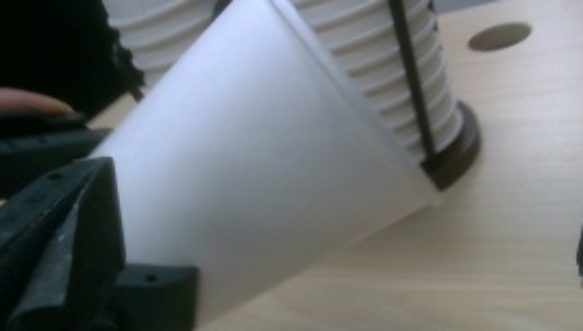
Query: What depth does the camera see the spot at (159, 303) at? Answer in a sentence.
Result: The distance between the lens and the spot at (159, 303) is 4.7 inches.
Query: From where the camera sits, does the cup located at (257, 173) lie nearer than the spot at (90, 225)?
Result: no
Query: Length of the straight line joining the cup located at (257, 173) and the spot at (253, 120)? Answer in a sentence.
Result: Between the cup located at (257, 173) and the spot at (253, 120), the distance is 0.5 inches.
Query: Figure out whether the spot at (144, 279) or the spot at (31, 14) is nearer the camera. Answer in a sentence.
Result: Looking at the spot at (31, 14) and the spot at (144, 279), the camera sits closer to the spot at (144, 279).
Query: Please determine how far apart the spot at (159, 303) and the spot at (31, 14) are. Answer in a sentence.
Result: The estimated distance from the spot at (31, 14) to the spot at (159, 303) is 62.1 inches.
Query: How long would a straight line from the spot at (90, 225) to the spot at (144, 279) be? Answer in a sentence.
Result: The 3D distance between the spot at (90, 225) and the spot at (144, 279) comes to 1.8 inches.
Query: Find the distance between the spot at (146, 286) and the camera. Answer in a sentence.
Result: The picture puts the spot at (146, 286) at a depth of 4.6 inches.
